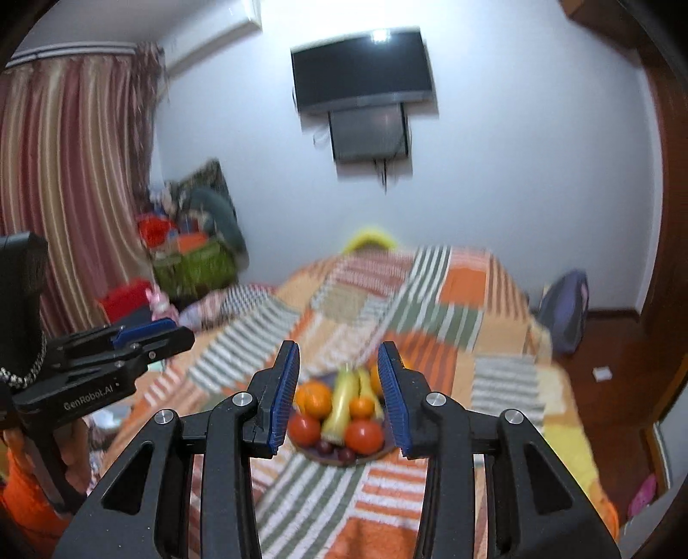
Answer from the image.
> What's farther from the viewpoint: point x=396, y=312 or point x=380, y=486?
point x=396, y=312
> I want to know how far point x=335, y=272 is from the camera. Give it in cm.
74.2
> Quick one: depth of point x=222, y=308, in cm?
107.8
> Camera-to-point x=441, y=291 range, in cm?
63.3
